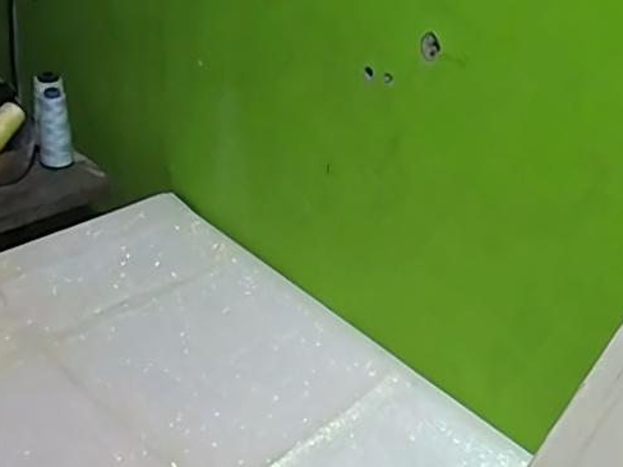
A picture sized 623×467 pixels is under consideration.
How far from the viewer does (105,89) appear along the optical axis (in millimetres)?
1013

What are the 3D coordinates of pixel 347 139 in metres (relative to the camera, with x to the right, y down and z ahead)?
(0.037, -0.095, 0.729)

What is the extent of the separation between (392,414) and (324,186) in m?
0.25

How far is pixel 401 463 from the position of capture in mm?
671

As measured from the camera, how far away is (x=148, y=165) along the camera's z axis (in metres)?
1.00

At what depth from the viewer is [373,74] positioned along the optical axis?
67.2 centimetres

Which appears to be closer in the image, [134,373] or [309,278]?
[134,373]

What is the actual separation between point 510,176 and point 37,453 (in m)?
0.48

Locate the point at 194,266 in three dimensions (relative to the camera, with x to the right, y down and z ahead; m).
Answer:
(-0.141, 0.039, 0.862)

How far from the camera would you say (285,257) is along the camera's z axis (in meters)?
0.88

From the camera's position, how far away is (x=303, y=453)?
67.0cm

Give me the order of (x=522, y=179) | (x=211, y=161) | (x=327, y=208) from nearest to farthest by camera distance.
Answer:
(x=522, y=179)
(x=327, y=208)
(x=211, y=161)

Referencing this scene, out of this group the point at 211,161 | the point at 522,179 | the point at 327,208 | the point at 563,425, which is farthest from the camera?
the point at 211,161

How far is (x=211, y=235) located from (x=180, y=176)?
0.369ft

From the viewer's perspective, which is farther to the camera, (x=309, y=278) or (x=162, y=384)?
(x=309, y=278)

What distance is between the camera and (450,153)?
2.137ft

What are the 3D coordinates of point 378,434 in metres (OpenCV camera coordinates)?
(0.065, 0.195, 0.700)

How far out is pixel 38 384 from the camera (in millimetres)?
694

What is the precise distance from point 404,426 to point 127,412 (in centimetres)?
26.8

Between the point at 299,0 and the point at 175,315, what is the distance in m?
0.36

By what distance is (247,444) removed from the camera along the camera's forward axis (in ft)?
2.20

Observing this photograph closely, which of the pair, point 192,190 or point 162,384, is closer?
point 162,384

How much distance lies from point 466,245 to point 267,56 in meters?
0.29
